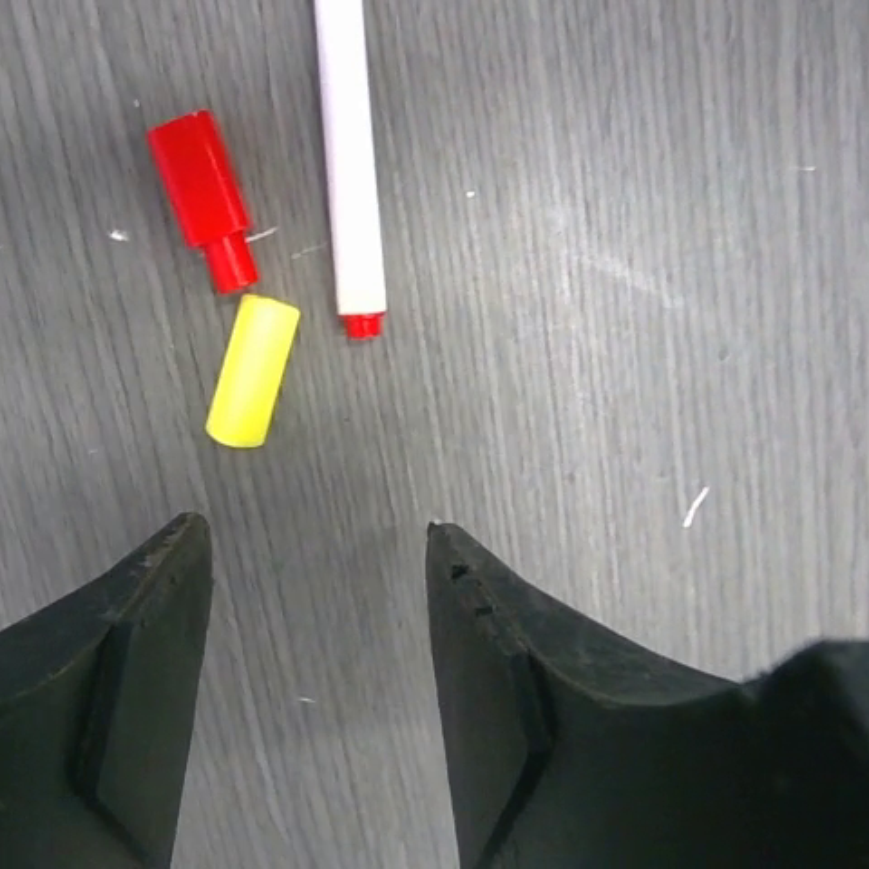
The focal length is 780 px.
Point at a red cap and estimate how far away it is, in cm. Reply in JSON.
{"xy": [200, 171], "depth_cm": 14.8}
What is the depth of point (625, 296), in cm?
16.1
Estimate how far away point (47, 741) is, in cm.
6.2
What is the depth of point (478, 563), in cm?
11.3
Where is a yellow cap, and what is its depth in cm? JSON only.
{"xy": [252, 370], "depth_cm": 16.0}
